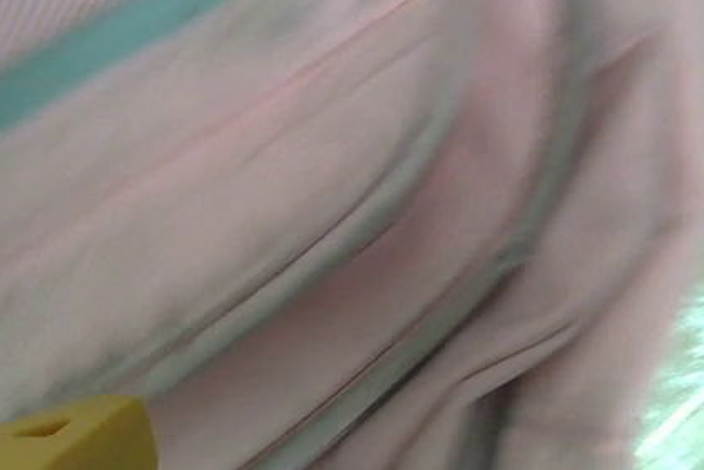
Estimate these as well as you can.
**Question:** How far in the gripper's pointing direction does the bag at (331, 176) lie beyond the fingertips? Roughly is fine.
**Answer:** ~3 in

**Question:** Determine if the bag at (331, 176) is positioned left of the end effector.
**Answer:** Yes

